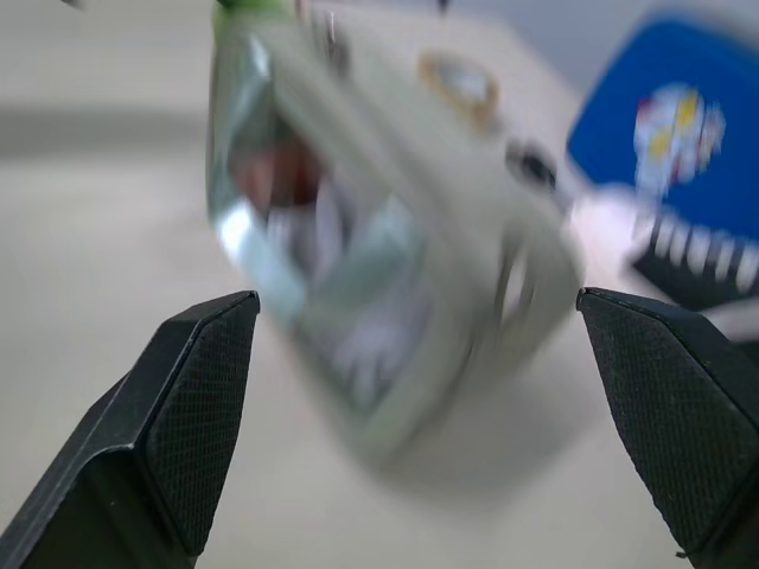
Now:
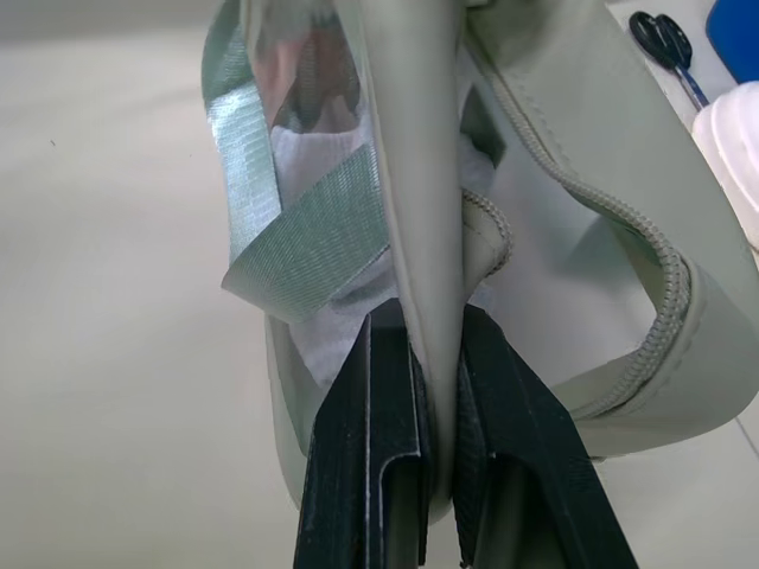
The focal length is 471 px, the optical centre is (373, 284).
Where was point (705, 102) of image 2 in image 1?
[564, 210]
